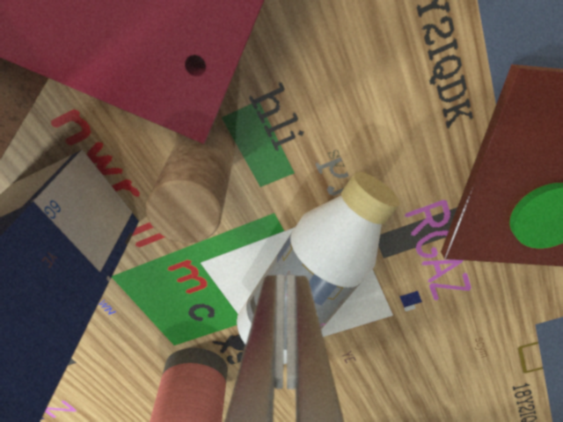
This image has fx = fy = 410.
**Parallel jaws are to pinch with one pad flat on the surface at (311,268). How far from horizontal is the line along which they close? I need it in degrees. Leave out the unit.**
57

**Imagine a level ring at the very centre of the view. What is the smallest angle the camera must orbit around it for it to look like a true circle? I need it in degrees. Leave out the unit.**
33

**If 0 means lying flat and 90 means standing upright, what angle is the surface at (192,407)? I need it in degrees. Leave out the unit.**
90

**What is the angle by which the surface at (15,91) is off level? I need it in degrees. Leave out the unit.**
90

